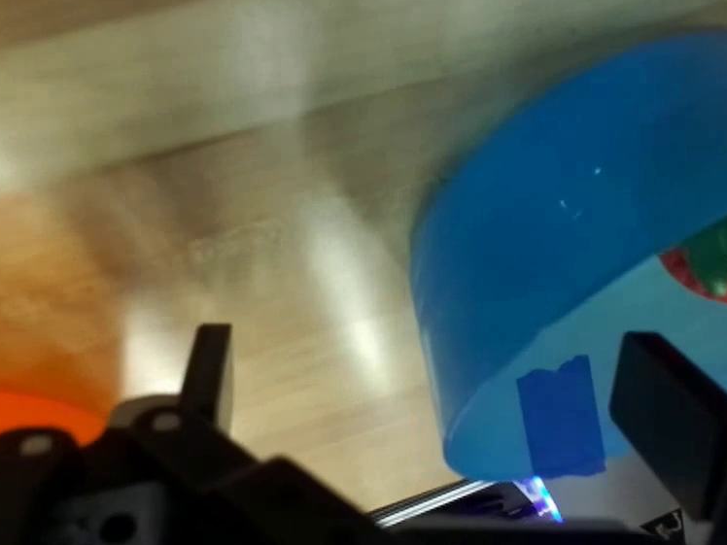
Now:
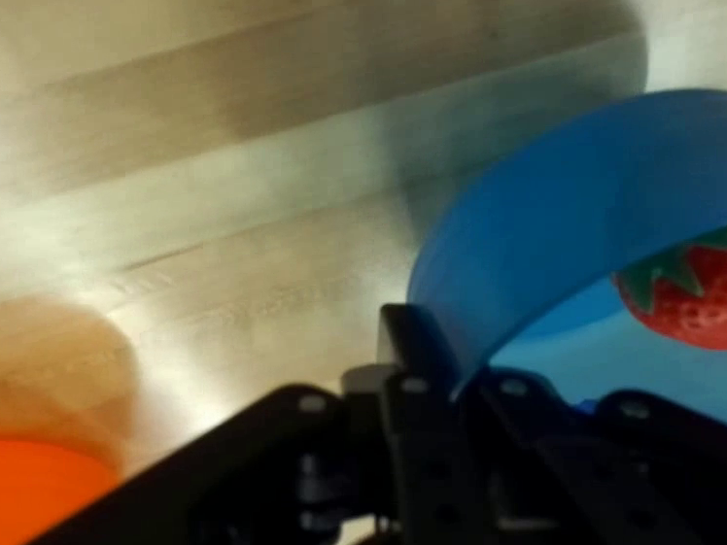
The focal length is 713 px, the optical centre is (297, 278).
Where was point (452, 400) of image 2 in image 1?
on the gripper
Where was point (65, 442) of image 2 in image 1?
[55, 392]
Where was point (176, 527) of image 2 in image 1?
on the gripper
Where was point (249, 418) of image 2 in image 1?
on the gripper
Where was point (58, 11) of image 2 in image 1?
out of view
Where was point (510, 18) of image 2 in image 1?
out of view
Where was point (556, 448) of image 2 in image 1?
on the gripper
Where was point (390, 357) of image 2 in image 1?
on the gripper
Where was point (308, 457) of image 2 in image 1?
on the gripper
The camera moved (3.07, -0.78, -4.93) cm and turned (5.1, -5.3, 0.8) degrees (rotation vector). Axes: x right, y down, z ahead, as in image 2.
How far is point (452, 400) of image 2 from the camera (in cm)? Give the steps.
Match in image 1: it moves with the camera, so can't triangulate
Estimated depth ~ 12.8 cm
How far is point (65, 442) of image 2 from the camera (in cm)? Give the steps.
Match in image 1: (55, 392)
Lens distortion: small
Without the rotation = (55, 392) rotated by (-5.1, 5.3, -0.8) degrees = (125, 457)
Parallax in x = 125 - 65 = 60 px
Pixels from centre = 125 - 297 = -172 px
Depth = (focal length * move right - pixels from centre * move ahead) / parallax = (713 * 3.07 - (-172) * (-4.93)) / 60 = (2188.91 - 847.96) / 60 = 1340.95 / 60 = 22.3 cm
